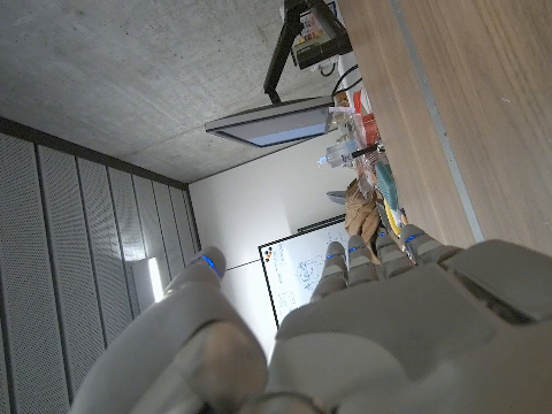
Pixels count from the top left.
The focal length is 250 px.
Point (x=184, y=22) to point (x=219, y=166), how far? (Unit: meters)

1.40

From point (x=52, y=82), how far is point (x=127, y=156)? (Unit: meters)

0.72

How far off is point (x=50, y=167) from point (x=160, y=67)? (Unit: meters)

0.82

